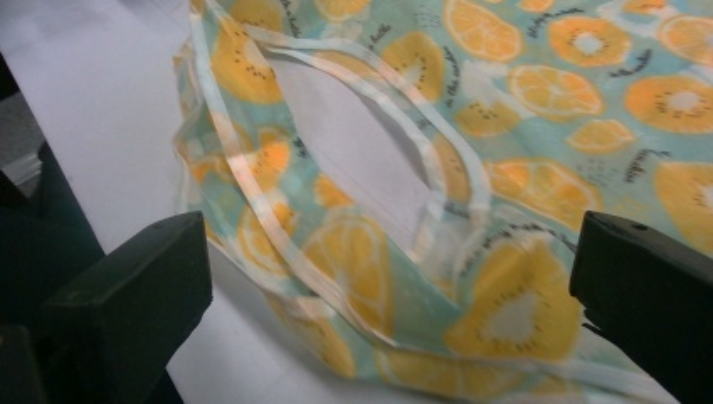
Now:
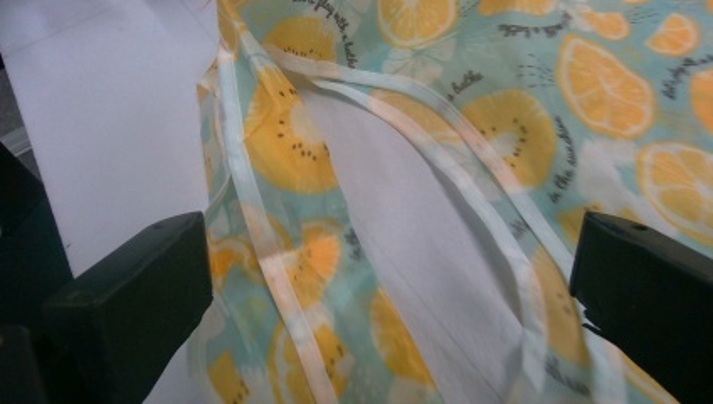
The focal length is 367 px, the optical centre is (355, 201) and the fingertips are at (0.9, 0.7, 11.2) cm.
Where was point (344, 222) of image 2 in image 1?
[292, 131]
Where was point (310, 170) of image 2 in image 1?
[261, 86]
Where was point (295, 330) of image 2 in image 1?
[257, 207]
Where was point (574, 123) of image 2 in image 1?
[457, 50]
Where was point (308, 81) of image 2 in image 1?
[262, 48]
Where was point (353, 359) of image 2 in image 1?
[301, 213]
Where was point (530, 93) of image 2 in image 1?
[423, 31]
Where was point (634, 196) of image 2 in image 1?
[503, 93]
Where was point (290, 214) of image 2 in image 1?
[248, 120]
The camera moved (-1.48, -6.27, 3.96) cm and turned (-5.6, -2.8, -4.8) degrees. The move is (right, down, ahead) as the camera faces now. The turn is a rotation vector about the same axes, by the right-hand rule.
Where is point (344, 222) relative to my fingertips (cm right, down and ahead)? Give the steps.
Same point in image 1: (292, 131)
Lens distortion: small
With the camera's turn undone = (292, 131) rotated by (5.6, 2.8, 4.8) degrees = (317, 89)
Disparity in y = 89 - 222 = -133 px
Pixels from centre = 89 - 201 = -112 px
Depth = (focal length · move down - pixels from centre · move ahead) / disparity = (367 · (-6.27) - (-112) · 3.96) / (-133) = (-2301.09 - (-443.52)) / (-133) = -1857.57 / (-133) = 14.0 cm
Right of the camera = (x - centre x) · depth / focal length = (344 - 355) · 14.0 / 367 = -0.4 cm
Down from the camera = (y - centre y) · depth / focal length = (222 - 201) · 14.0 / 367 = 0.8 cm
Offset = (right, down, depth) - fingertips = (-0.4, 0.8, 14.0) - (0.9, 0.7, 11.2) = (-1.3, 0.1, 2.8) cm
Would closing now pinch that exact spot? no
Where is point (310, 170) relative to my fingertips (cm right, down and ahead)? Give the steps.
Same point in image 1: (261, 86)
Lens distortion: small
With the camera's turn undone = (261, 86) rotated by (5.6, 2.8, 4.8) degrees = (288, 40)
Disparity in y = 40 - 170 = -130 px
Pixels from centre = 40 - 201 = -161 px
Depth = (focal length · move down - pixels from centre · move ahead) / disparity = (367 · (-6.27) - (-161) · 3.96) / (-130) = (-2301.09 - (-637.56)) / (-130) = -1663.53 / (-130) = 12.8 cm
Right of the camera = (x - centre x) · depth / focal length = (310 - 355) · 12.8 / 367 = -1.6 cm
Down from the camera = (y - centre y) · depth / focal length = (170 - 201) · 12.8 / 367 = -1.1 cm
Offset = (right, down, depth) - fingertips = (-1.6, -1.1, 12.8) - (0.9, 0.7, 11.2) = (-2.5, -1.8, 1.6) cm
Would closing now pinch that exact spot? no
